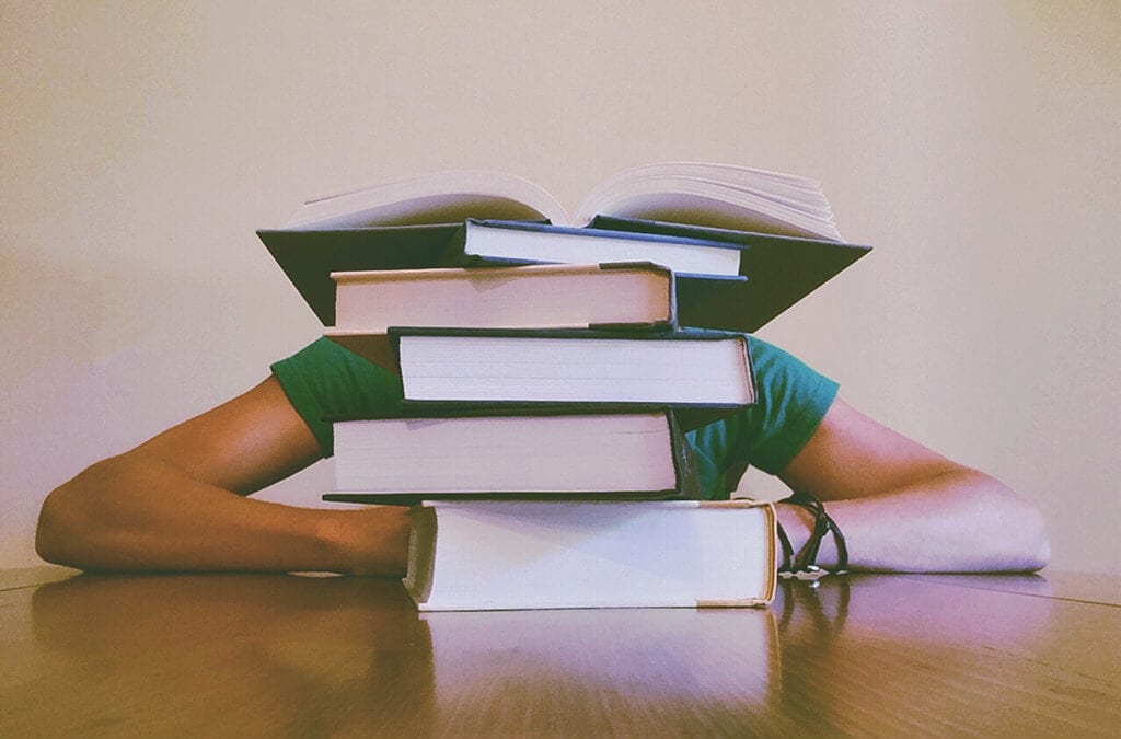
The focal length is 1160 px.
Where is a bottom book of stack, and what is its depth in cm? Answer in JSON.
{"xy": [590, 554], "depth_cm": 50.6}
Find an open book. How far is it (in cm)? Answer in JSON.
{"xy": [609, 197], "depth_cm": 53.1}
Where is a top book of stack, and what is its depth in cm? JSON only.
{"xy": [608, 212], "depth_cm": 53.2}
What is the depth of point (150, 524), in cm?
76.4
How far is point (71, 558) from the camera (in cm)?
79.7
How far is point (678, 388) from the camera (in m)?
0.512
